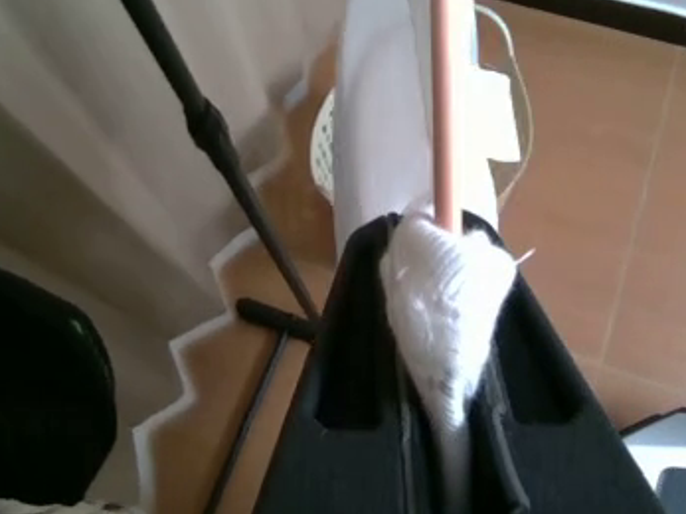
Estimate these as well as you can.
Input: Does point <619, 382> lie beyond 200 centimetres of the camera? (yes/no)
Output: no
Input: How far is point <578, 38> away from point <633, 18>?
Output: They're about 12.5 centimetres apart.
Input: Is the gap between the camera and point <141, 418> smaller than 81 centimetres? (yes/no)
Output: no
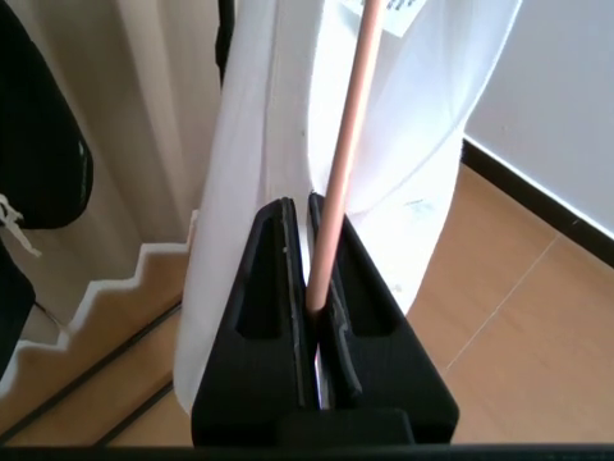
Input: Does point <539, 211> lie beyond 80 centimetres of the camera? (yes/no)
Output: yes
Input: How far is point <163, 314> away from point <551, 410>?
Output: They're about 102.3 centimetres apart.
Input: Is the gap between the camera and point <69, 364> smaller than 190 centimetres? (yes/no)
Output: yes
